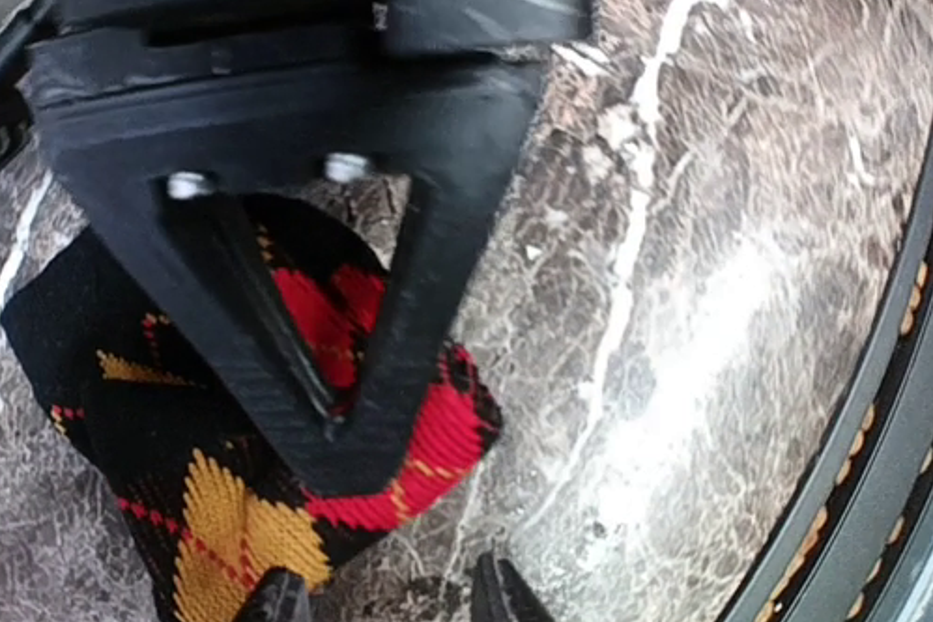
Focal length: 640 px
Operator: If this photo were flipped horizontally, which side would the argyle sock near (217, 514) be on, left or right? Return JSON.
Robot: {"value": "right"}
Operator: If you stood in front of the camera facing into its lens, which hand would be on the side of the argyle sock near (217, 514): right or left? Return JSON.
Robot: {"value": "right"}
